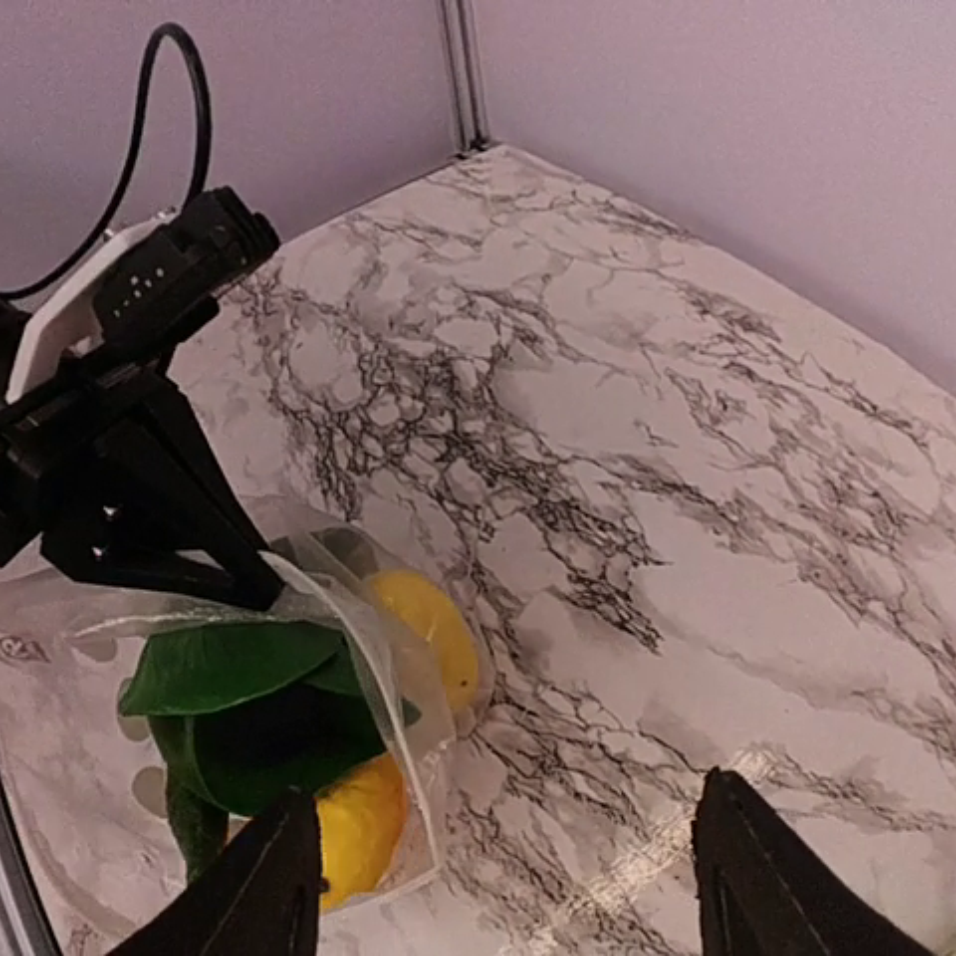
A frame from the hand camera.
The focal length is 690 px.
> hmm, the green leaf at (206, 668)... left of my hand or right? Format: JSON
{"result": "left"}
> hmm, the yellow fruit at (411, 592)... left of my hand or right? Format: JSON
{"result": "left"}
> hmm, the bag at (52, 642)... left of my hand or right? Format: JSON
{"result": "left"}
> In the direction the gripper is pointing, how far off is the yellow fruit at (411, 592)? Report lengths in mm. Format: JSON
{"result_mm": 198}
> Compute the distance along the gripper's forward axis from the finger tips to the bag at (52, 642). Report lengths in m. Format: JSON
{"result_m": 0.109}
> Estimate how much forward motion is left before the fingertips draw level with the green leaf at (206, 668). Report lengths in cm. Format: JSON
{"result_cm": 9.5}
